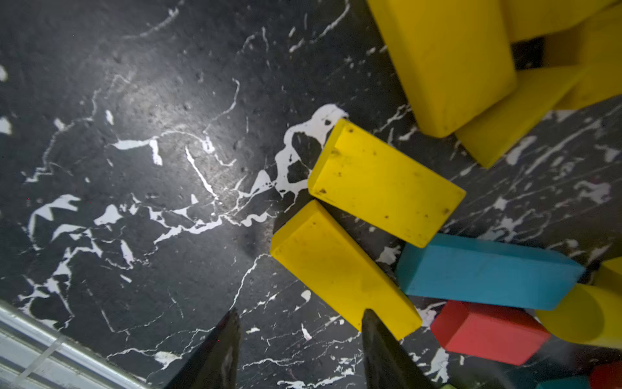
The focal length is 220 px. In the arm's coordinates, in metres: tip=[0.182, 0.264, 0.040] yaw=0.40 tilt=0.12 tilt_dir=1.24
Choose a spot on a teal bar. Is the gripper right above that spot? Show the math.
Teal bar: pixel (488, 269)
Where the gripper would land: (299, 272)
Error right in the picture ≈ 0.093 m
Error up in the picture ≈ 0.013 m
Picture right, in the arm's axes = (cos(yaw), sin(yaw)) = (cos(0.40), sin(0.40)) = (0.921, 0.389)
Picture up, in the arm's axes = (-sin(yaw), cos(yaw)) = (-0.389, 0.921)
Move = error right × picture right + error up × picture up = 0.093 × (0.921, 0.389) + 0.013 × (-0.389, 0.921) = (0.081, 0.048) m
Goal = tip + move = (0.182, 0.264) + (0.081, 0.048) = (0.263, 0.312) m
Distance to move = √(0.081² + 0.048²) = 0.094 m
Lined up (within 0.02 m)? 0.094 ≥ 0.02, so no
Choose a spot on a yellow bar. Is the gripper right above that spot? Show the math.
Yellow bar: pixel (336, 266)
Where the gripper would land: (299, 272)
Error right in the picture ≈ 0.017 m
Error up in the picture ≈ 0.017 m
Picture right, in the arm's axes = (cos(yaw), sin(yaw)) = (cos(0.40), sin(0.40)) = (0.921, 0.389)
Picture up, in the arm's axes = (-sin(yaw), cos(yaw)) = (-0.389, 0.921)
Move = error right × picture right + error up × picture up = 0.017 × (0.921, 0.389) + 0.017 × (-0.389, 0.921) = (0.009, 0.022) m
Goal = tip + move = (0.182, 0.264) + (0.009, 0.022) = (0.191, 0.286) m
Distance to move = √(0.009² + 0.022²) = 0.024 m
Lined up (within 0.02 m)? 0.024 ≥ 0.02, so no
